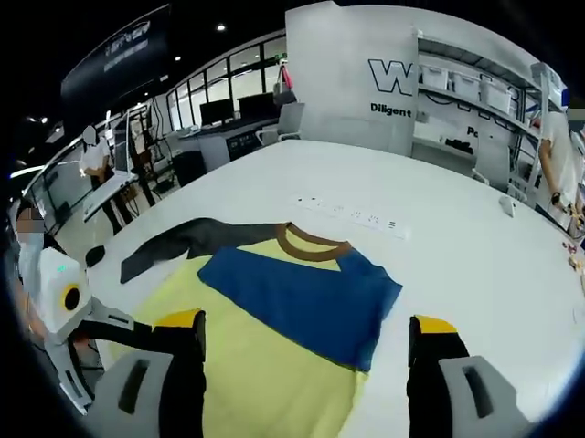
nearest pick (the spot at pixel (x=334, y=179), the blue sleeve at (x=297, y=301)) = the blue sleeve at (x=297, y=301)
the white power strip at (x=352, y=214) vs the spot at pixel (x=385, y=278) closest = the spot at pixel (x=385, y=278)
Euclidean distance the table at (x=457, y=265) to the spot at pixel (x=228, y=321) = 401mm
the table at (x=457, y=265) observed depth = 275mm
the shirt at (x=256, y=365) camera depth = 183mm
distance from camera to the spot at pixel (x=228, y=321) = 230mm
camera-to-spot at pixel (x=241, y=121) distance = 2304mm
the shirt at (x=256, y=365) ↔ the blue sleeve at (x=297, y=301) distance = 106mm
